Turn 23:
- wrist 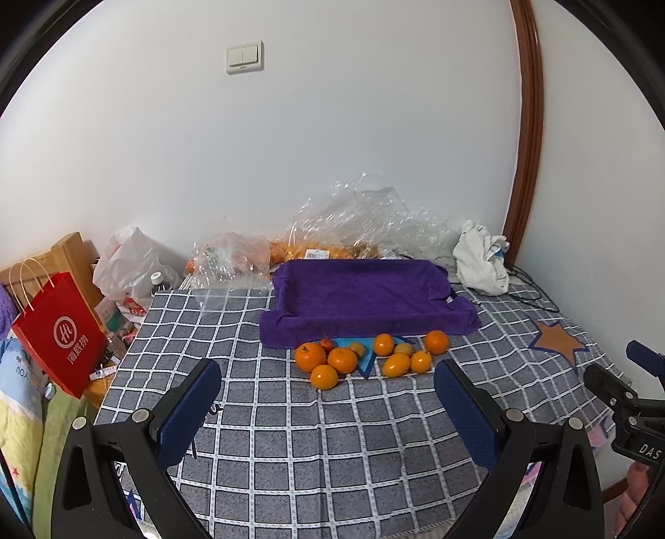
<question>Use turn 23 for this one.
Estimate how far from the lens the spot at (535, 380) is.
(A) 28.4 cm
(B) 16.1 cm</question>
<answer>A</answer>
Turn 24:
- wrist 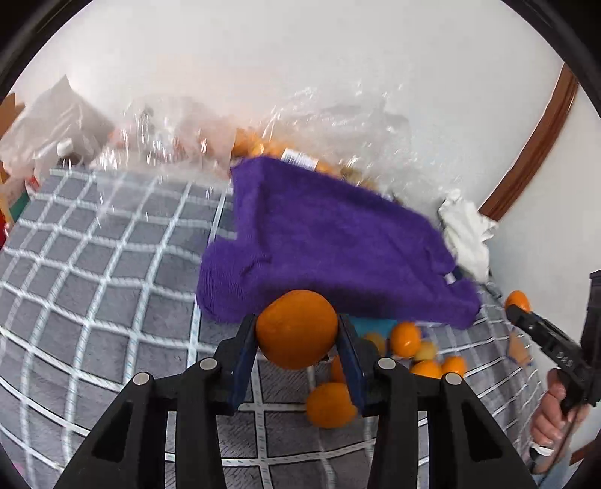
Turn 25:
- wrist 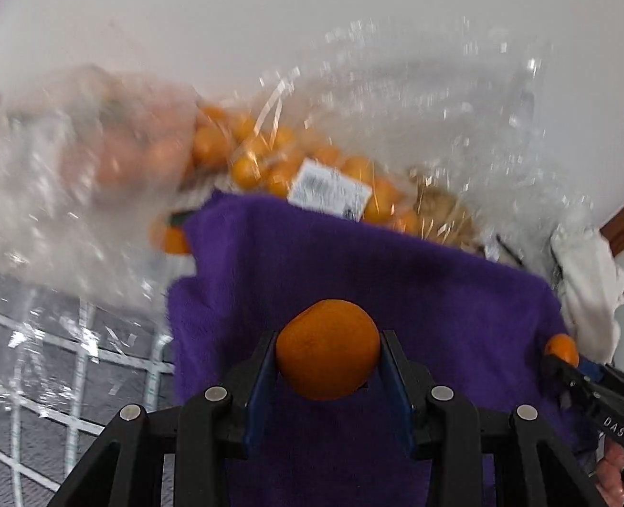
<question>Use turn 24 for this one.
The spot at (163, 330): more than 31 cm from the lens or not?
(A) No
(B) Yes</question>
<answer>A</answer>
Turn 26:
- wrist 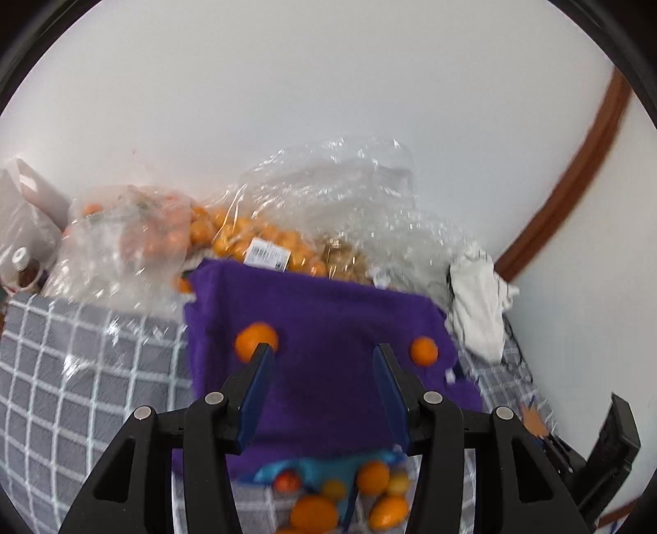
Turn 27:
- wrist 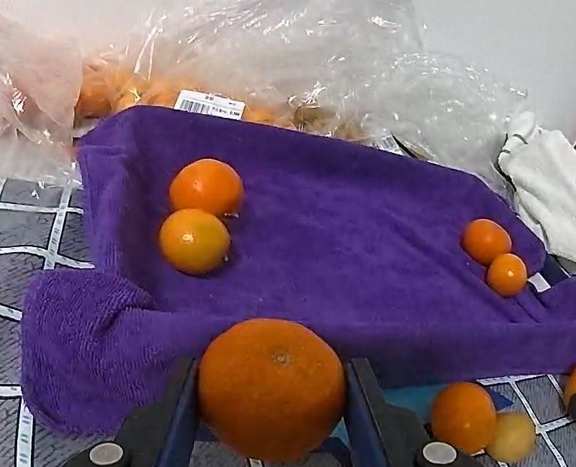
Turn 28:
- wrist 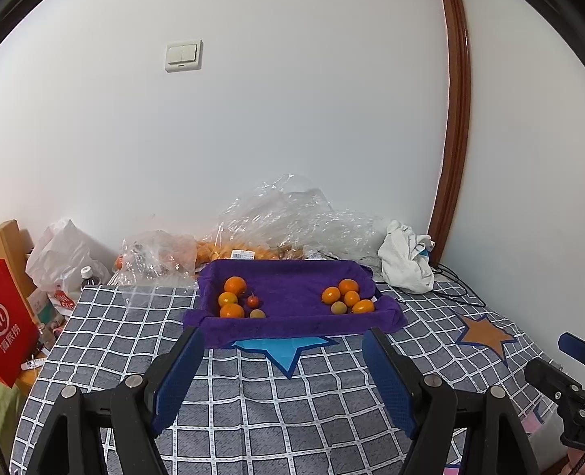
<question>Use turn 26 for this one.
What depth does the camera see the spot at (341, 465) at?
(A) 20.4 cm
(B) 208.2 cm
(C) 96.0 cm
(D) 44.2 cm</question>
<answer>A</answer>
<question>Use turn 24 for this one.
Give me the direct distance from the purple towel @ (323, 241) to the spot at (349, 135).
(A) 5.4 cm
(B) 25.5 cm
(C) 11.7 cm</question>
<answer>B</answer>
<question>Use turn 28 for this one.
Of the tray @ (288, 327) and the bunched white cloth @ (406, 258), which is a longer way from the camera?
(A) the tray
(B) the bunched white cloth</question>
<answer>B</answer>
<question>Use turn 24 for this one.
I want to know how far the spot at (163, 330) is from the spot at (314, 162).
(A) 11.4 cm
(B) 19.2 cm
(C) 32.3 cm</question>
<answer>C</answer>
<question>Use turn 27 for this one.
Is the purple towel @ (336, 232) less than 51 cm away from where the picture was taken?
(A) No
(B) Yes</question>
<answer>B</answer>
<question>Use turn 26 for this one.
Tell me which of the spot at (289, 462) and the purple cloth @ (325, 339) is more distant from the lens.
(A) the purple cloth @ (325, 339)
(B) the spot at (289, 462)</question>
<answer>A</answer>
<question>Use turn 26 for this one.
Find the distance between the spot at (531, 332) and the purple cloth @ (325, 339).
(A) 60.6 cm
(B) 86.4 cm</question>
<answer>A</answer>
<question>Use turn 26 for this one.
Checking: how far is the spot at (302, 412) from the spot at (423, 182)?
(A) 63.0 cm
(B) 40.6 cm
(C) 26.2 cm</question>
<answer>B</answer>
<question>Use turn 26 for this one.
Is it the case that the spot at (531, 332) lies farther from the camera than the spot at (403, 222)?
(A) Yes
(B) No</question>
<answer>A</answer>
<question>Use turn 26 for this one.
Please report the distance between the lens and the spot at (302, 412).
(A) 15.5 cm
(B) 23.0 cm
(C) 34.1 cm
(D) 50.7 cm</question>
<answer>B</answer>
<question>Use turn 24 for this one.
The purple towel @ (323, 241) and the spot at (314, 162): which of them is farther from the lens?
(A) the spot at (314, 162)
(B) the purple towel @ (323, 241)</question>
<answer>A</answer>
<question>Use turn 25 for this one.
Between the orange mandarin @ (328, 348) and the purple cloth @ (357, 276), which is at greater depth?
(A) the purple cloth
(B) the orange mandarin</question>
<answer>A</answer>
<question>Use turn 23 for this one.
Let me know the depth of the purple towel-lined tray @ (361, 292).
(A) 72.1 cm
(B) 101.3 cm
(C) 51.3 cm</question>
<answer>C</answer>
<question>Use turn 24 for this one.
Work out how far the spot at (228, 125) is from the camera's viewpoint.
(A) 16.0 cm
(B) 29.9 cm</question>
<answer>B</answer>
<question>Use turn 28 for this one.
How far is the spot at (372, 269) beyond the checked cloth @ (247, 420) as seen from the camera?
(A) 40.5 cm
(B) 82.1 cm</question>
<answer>A</answer>
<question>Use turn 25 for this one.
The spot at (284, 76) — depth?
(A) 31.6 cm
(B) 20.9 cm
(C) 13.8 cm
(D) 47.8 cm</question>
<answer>B</answer>
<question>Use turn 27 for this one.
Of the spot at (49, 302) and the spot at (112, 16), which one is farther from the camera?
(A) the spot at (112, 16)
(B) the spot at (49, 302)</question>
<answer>A</answer>
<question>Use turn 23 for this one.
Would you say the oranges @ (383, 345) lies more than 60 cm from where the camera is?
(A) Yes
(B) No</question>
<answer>B</answer>
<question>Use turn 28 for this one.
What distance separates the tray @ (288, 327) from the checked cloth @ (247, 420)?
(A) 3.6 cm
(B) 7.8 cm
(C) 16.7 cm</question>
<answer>C</answer>
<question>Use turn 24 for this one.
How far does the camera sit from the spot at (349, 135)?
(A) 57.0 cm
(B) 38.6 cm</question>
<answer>B</answer>
